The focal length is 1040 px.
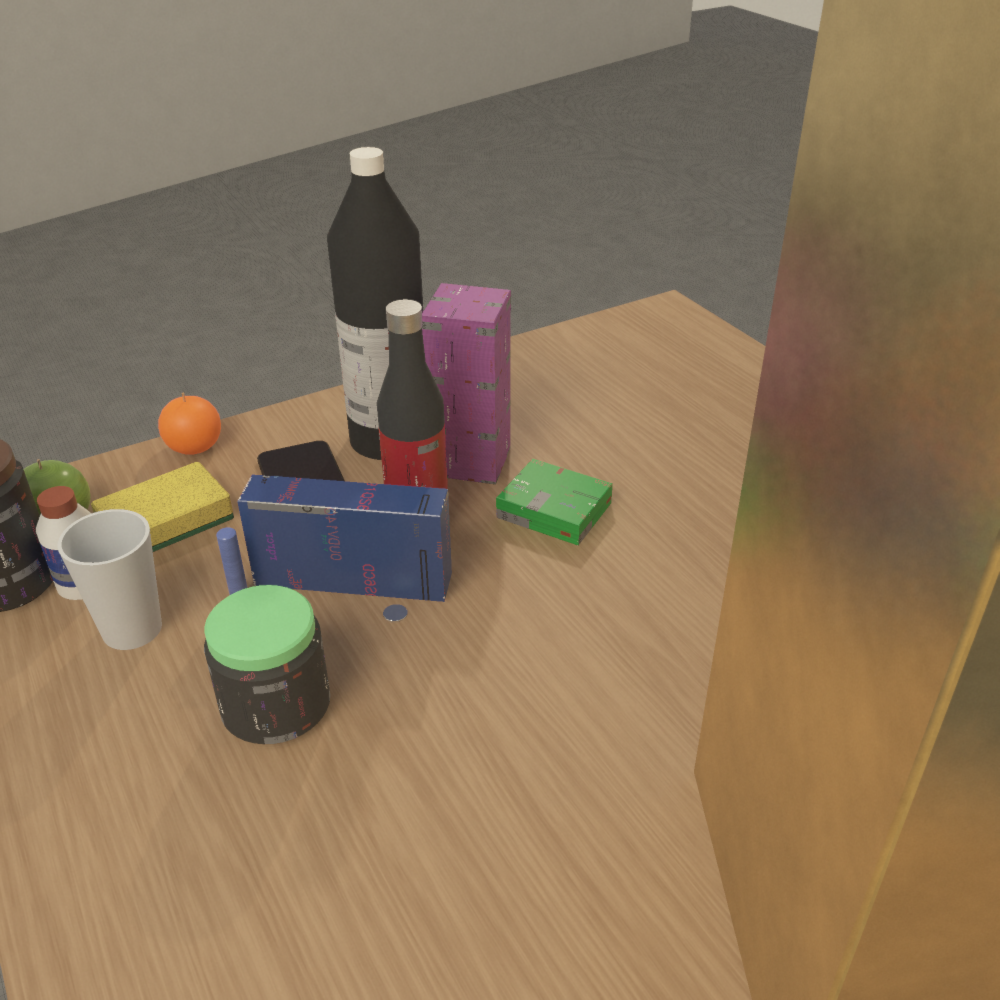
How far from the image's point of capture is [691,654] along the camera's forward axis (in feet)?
2.867

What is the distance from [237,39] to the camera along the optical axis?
3.989m

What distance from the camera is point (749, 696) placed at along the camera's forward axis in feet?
2.030

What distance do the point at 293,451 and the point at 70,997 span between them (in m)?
0.582

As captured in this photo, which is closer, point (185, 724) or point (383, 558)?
point (185, 724)

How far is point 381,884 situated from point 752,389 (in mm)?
739

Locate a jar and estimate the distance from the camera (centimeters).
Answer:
(267, 664), 74.8 centimeters

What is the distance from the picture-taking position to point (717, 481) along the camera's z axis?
42.03 inches

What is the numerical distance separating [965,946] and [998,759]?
0.450ft

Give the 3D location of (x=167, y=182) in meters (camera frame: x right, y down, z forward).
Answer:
(-1.295, -1.236, 4.055)

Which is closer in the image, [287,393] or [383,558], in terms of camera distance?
[383,558]

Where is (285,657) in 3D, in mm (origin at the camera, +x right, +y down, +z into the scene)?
(-155, 114, 752)

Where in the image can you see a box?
[472,376]

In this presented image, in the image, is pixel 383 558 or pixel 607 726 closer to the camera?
pixel 607 726

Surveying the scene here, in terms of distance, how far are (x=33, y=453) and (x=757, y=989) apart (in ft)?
7.950

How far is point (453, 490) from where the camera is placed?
3.471 ft

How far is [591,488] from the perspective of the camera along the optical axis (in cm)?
101.6

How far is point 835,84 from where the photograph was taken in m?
0.446

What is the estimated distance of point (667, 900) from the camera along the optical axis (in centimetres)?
69.4
